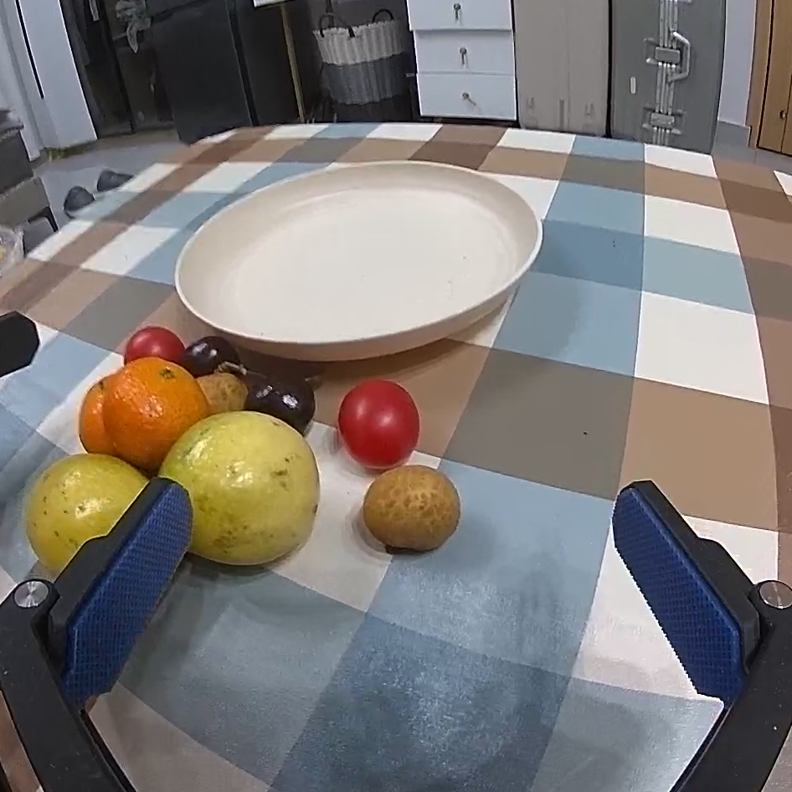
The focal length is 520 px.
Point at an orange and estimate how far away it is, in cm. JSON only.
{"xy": [156, 401], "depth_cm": 17.8}
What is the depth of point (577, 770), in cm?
11.1
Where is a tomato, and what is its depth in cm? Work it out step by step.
Pixel: (379, 416)
Edge pixels: (338, 424), (419, 424)
Size in the image = 419 - 338 = 81 px
Real size ≈ 3.2 cm
Distance from the camera = focal length · real size / size in the image = 520 · 3.2 / 81 = 20.5 cm
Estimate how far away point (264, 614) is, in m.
0.166
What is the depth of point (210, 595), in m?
0.173
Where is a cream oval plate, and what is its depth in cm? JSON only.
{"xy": [379, 258], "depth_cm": 33.4}
